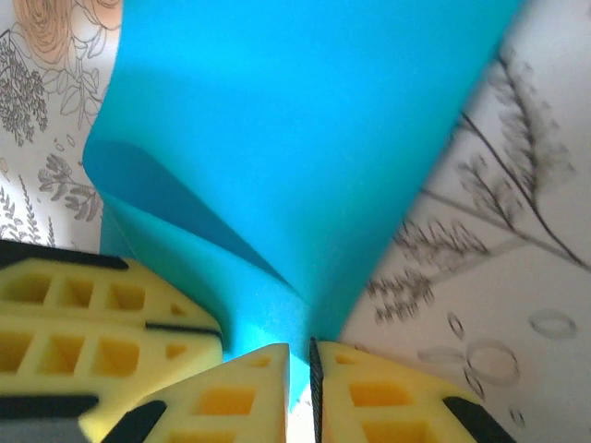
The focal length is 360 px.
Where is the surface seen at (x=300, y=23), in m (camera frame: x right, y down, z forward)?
(0.000, -0.039, 0.072)

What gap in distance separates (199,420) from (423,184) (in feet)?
0.19

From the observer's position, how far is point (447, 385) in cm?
6.9

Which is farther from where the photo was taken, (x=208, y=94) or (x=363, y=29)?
(x=208, y=94)

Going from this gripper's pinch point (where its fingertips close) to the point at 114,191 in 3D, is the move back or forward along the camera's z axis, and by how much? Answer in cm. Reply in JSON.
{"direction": "forward", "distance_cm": 2.5}

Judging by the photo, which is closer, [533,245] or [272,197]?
[533,245]

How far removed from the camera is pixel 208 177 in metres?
0.10

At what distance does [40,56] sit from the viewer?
0.13 metres

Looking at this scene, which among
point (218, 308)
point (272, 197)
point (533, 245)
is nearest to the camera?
point (533, 245)

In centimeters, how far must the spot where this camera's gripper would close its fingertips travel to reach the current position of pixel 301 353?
0.3

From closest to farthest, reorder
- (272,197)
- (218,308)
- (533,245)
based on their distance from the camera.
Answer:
(533,245)
(272,197)
(218,308)

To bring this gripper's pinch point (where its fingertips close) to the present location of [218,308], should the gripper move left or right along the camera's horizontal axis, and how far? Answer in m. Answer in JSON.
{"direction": "left", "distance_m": 0.025}

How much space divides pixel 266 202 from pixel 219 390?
0.04 metres

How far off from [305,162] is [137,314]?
0.210 feet

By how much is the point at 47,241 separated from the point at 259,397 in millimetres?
157

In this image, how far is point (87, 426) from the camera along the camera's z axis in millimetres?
76

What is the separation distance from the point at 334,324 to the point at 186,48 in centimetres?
7.7

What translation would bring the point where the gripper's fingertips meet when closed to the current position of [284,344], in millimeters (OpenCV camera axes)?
(-4, -6, -7)

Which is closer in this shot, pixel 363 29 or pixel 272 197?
pixel 363 29

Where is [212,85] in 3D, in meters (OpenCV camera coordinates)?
(-0.021, -0.033, 0.087)

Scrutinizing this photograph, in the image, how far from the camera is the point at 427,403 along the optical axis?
0.06 metres

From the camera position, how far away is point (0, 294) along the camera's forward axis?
89 mm

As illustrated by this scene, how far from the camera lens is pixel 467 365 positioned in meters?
0.07

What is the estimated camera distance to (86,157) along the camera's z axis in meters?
0.12

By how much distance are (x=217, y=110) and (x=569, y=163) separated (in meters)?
0.07

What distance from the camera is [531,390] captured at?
0.222 ft

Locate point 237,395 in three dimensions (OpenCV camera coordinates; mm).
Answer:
(-12, 34, 70)
